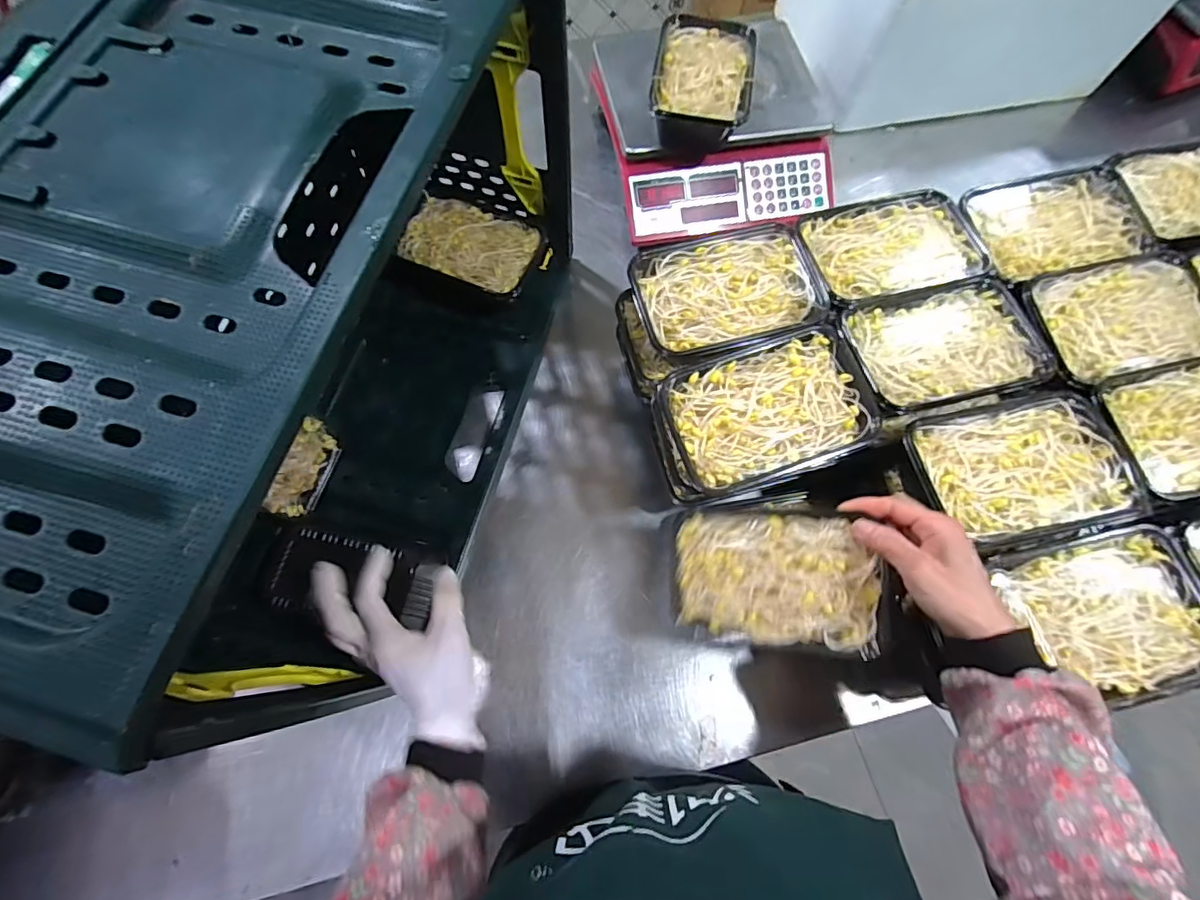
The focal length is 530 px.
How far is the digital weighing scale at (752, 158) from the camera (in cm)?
77.3
